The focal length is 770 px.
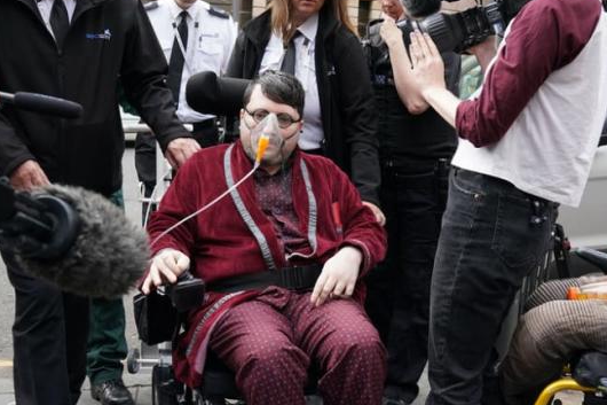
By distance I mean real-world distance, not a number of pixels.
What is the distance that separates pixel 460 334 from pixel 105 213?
131 cm

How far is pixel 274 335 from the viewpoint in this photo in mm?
2377

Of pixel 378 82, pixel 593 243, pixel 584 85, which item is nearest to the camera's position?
pixel 584 85

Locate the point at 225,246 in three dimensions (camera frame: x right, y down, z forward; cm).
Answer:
(-28, 16, 277)

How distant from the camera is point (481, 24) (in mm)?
2673

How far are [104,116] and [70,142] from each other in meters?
0.18

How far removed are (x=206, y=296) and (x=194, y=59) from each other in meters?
2.71

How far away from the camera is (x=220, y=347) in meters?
2.44

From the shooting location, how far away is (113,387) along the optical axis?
12.2 feet

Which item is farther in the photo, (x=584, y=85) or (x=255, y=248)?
(x=255, y=248)

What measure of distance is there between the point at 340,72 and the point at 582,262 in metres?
2.20

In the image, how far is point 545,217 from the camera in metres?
2.31

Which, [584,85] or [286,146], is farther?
[286,146]

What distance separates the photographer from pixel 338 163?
344 cm

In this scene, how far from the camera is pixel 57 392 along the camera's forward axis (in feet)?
9.52

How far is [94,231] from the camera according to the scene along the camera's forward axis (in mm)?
1386

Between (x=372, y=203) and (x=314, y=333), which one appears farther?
(x=372, y=203)

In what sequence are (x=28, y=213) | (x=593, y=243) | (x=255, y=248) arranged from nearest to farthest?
(x=28, y=213)
(x=255, y=248)
(x=593, y=243)

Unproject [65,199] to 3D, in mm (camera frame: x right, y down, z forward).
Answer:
(-413, -4, 1392)

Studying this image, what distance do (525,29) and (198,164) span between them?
1.27 meters

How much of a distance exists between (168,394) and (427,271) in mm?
1350

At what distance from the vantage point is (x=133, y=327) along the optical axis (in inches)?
200

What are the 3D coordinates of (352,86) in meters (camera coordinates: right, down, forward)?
(0.21, -0.50, 3.40)
